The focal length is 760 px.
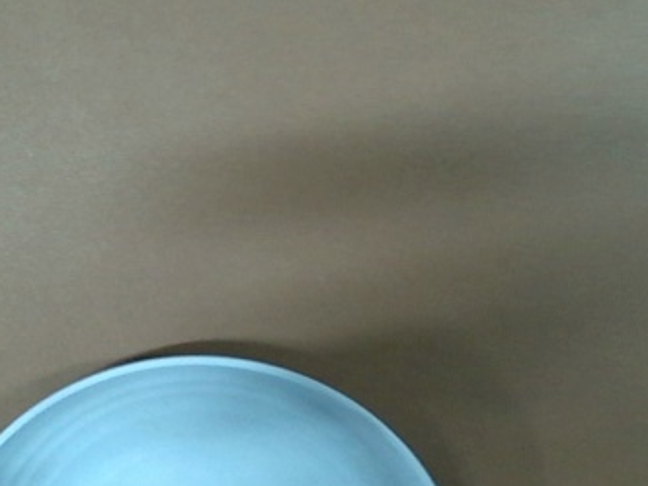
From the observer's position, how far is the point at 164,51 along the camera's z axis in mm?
272

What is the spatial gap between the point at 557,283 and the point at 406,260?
59 millimetres

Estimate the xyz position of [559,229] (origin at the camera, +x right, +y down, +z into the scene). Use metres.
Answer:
(0.088, -0.005, 0.293)

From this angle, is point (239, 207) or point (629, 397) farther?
point (629, 397)

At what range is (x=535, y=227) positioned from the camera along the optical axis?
292 millimetres

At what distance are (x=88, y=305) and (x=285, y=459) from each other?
0.311 feet

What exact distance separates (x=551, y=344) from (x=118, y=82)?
19.0cm

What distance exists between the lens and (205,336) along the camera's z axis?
0.928ft

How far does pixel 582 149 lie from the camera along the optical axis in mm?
291

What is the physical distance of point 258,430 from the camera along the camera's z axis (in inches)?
10.99

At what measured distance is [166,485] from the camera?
0.281m

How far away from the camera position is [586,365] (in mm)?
299

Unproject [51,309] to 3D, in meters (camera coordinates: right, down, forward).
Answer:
(-0.102, 0.025, 0.276)

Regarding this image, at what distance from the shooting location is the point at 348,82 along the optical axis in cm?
28.0

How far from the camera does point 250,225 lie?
0.281m

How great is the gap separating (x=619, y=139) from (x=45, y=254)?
0.710ft

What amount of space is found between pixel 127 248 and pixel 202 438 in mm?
77

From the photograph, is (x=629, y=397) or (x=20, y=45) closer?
(x=20, y=45)

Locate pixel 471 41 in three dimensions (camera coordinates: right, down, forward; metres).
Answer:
(0.052, -0.071, 0.283)

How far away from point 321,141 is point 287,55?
0.032m
